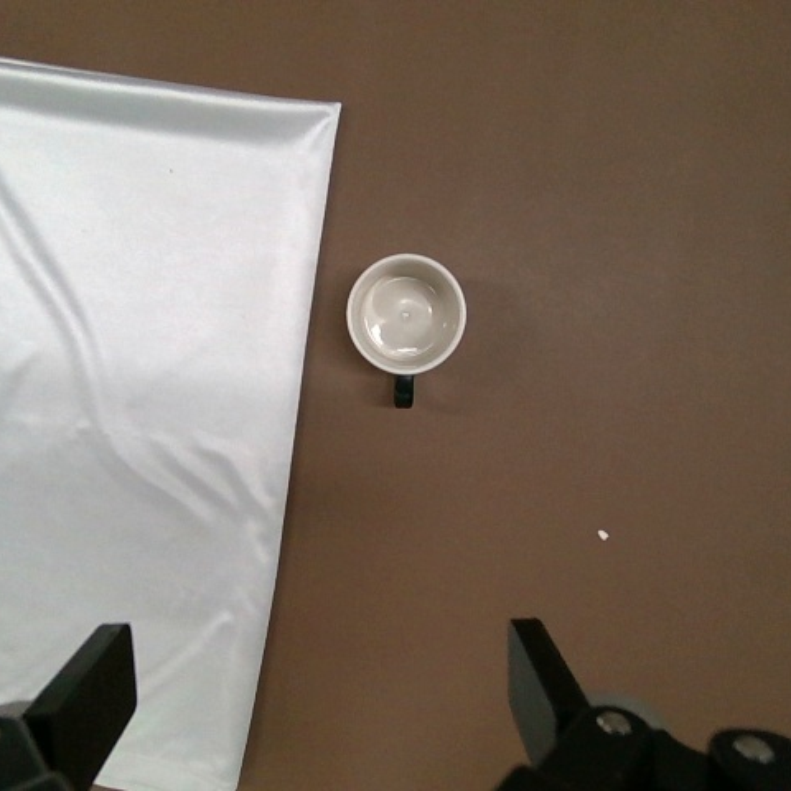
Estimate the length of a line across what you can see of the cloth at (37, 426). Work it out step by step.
True span: about 63.4 cm
Opposite edges: (0, 702), (86, 73)
Apparent span = sqrt((86 - 0)^2 + (702 - 73)^2) = 635 px
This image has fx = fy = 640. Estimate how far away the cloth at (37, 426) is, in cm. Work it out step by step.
Depth = focal length * true span / apparent span = 640 * 63.4 / 635 = 63.9 cm
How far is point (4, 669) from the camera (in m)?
0.66
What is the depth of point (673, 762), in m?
0.10
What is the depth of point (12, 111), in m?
0.59
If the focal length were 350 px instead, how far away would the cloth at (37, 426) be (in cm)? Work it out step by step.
Depth = focal length * true span / apparent span = 350 * 63.4 / 635 = 34.9 cm
